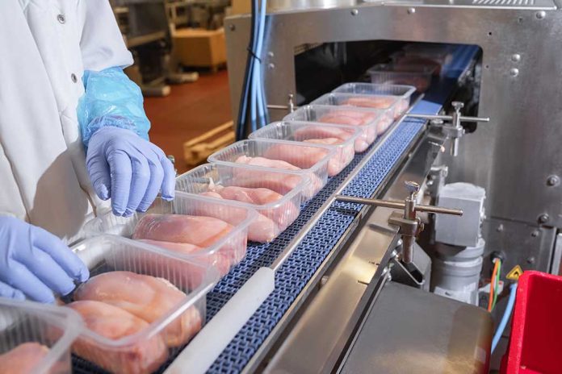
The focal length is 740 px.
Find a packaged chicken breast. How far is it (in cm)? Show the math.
Pixel: (250, 194)
Edge pixels: (178, 176), (299, 209)
Size in pixels = √((299 − 178)² + (209 − 176)²) = 125 px
True size ≈ 18.3 cm
Depth = focal length × true size ÷ size in pixels = 740 × 18.3 ÷ 125 = 108.3 cm
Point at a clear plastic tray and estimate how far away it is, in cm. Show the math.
Pixel: (190, 206)
Edge pixels: (90, 221), (247, 234)
Size in pixels = √((247 − 90)² + (234 − 221)²) = 158 px
True size ≈ 21.1 cm
Depth = focal length × true size ÷ size in pixels = 740 × 21.1 ÷ 158 = 98.8 cm
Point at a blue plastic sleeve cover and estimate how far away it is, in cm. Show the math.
Pixel: (111, 104)
Edge pixels: (84, 88), (149, 126)
Size in pixels = √((149 − 84)² + (126 − 88)²) = 75 px
True size ≈ 11.7 cm
Depth = focal length × true size ÷ size in pixels = 740 × 11.7 ÷ 75 = 115.4 cm
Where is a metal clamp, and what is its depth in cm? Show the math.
Pixel: (407, 217)
Edge pixels: (336, 196), (460, 215)
Size in pixels = √((460 − 336)² + (215 − 196)²) = 125 px
True size ≈ 18.1 cm
Depth = focal length × true size ÷ size in pixels = 740 × 18.1 ÷ 125 = 107.2 cm
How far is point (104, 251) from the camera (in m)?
0.942
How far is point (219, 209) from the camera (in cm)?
101.8
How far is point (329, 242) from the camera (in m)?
1.026
